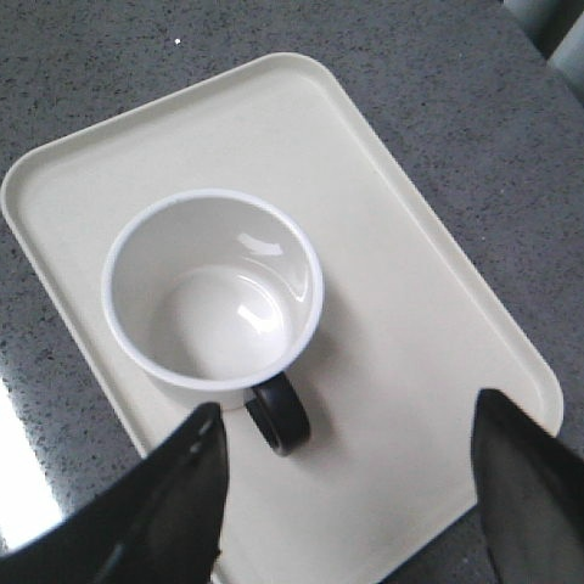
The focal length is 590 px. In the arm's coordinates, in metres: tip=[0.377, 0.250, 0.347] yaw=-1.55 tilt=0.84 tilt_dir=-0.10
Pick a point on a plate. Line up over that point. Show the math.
Plate: at (433, 329)
Spot straight below the gripper: (301, 531)
Offset right in the picture ≈ 0.078 m
Offset up in the picture ≈ 0.109 m
Picture right, in the arm's axes = (cos(yaw), sin(yaw)) = (cos(-1.55), sin(-1.55)) = (0.021, -1.000)
Picture up, in the arm's axes = (-sin(yaw), cos(yaw)) = (1.000, 0.021)
Move = offset right × picture right + offset up × picture up = 0.078 × (0.021, -1.000) + 0.109 × (1.000, 0.021) = (0.111, -0.076) m
Goal = tip + move = (0.377, 0.250) + (0.111, -0.076) = (0.488, 0.174) m
Length of the move = √(0.111² + (-0.076)²) = 0.135 m
Lined up to begin with (within 0.02 m)? 0.135 ≥ 0.02, so no
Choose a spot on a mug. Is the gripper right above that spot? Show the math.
Mug: at (213, 288)
Spot straight below the gripper: (301, 531)
Offset right in the picture ≈ -0.052 m
Offset up in the picture ≈ 0.127 m
Picture right, in the arm's axes = (cos(yaw), sin(yaw)) = (cos(-1.55), sin(-1.55)) = (0.021, -1.000)
Picture up, in the arm's axes = (-sin(yaw), cos(yaw)) = (1.000, 0.021)
Move = offset right × picture right + offset up × picture up = -0.052 × (0.021, -1.000) + 0.127 × (1.000, 0.021) = (0.126, 0.055) m
Goal = tip + move = (0.377, 0.250) + (0.126, 0.055) = (0.503, 0.305) m
Length of the move = √(0.126² + 0.055²) = 0.137 m
Lined up (within 0.02 m)? 0.137 ≥ 0.02, so no
